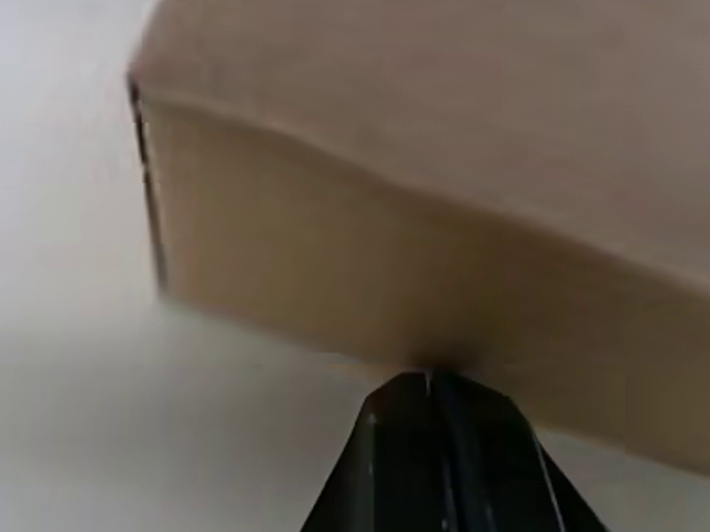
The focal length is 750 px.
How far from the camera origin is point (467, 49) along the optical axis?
70 millimetres

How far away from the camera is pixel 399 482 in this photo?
65 millimetres

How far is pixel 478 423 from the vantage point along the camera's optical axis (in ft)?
0.220

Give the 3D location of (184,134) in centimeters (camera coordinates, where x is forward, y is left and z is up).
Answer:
(6.2, 1.4, 1.1)

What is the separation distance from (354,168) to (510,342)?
2.9cm

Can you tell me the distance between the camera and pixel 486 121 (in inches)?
2.59

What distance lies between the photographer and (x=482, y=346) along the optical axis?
3.19 inches

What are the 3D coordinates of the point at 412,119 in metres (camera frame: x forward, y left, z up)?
(0.063, -0.005, 0.012)

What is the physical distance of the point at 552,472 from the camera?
0.215ft

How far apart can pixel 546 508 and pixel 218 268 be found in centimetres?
4.2

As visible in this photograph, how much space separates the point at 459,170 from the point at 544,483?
0.094 ft

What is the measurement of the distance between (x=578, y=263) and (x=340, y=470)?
3.0cm

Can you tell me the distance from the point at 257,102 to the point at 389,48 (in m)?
0.014

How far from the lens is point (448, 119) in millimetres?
64

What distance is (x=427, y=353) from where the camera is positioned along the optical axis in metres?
0.086

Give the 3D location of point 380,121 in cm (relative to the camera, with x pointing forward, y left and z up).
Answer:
(6.2, -0.2, 1.2)

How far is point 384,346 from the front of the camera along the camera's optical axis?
0.086 metres
